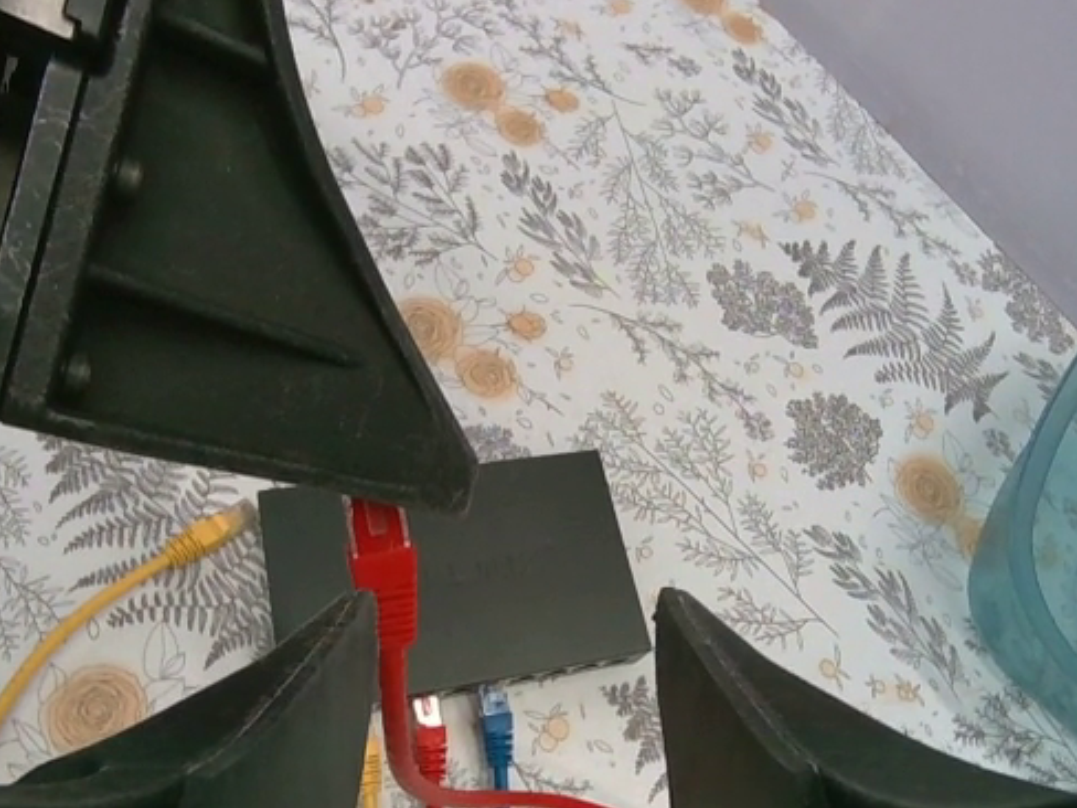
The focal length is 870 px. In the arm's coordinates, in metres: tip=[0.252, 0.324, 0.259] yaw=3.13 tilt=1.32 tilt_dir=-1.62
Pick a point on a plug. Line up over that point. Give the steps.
Plug: at (382, 559)
Spot straight below the gripper: (416, 790)
Gap right in the picture ≈ -0.023 m
Gap up in the picture ≈ 0.016 m
Picture right, in the arm's axes = (cos(yaw), sin(yaw)) = (cos(3.13), sin(3.13)) = (-1.000, 0.012)
Picture up, in the arm's axes = (-sin(yaw), cos(yaw)) = (-0.012, -1.000)
Move = gap right · picture right + gap up · picture up = -0.023 · (-1.000, 0.012) + 0.016 · (-0.012, -1.000) = (0.023, -0.016) m
Goal = tip + move = (0.252, 0.324) + (0.023, -0.016) = (0.275, 0.308) m
Length of the move = √(0.023² + (-0.016)²) = 0.028 m
Lined up before moving (within 0.02 m)? 0.028 ≥ 0.02, so no
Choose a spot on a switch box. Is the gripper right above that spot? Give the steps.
Switch box: at (506, 539)
Spot straight below the gripper: (416, 790)
Gap right in the picture ≈ 0.032 m
Gap up in the picture ≈ 0.104 m
Picture right, in the arm's axes = (cos(yaw), sin(yaw)) = (cos(3.13), sin(3.13)) = (-1.000, 0.012)
Picture up, in the arm's axes = (-sin(yaw), cos(yaw)) = (-0.012, -1.000)
Move = gap right · picture right + gap up · picture up = 0.032 · (-1.000, 0.012) + 0.104 · (-0.012, -1.000) = (-0.033, -0.104) m
Goal = tip + move = (0.252, 0.324) + (-0.033, -0.104) = (0.219, 0.220) m
Length of the move = √((-0.033)² + (-0.104)²) = 0.109 m
Lined up (within 0.02 m)? 0.109 ≥ 0.02, so no
